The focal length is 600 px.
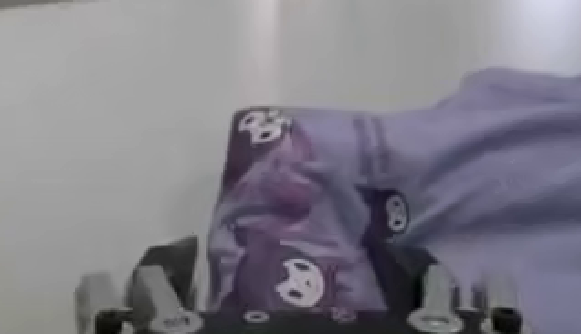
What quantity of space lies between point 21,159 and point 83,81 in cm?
9.6

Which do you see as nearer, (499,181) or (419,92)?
(499,181)

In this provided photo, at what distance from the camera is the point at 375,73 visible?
372mm

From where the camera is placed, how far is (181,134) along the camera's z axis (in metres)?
0.330

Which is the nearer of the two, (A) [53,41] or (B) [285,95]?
(B) [285,95]

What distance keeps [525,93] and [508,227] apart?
0.080 meters

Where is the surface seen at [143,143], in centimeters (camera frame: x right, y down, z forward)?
(-8.1, -1.3, 32.6)

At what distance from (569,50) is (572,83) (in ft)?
0.230

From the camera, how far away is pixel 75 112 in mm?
361

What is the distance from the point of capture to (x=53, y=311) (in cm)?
22.7

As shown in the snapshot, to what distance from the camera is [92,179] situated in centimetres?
29.9

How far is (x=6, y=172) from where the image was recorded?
311 millimetres

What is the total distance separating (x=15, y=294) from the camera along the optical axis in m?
0.235

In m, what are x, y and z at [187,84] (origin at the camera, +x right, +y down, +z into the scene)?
(-0.067, -0.053, 0.380)

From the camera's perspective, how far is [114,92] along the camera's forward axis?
38.1cm

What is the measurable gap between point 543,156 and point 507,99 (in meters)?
0.052

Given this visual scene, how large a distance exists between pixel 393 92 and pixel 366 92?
0.016 meters

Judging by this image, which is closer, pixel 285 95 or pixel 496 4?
pixel 285 95

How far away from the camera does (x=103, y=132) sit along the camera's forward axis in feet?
1.112

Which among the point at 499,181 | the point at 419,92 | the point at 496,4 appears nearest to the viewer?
the point at 499,181

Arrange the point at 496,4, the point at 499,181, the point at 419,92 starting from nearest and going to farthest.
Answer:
the point at 499,181 < the point at 419,92 < the point at 496,4

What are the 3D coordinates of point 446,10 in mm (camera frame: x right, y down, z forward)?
(115, -117, 445)

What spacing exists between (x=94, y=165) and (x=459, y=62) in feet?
0.736
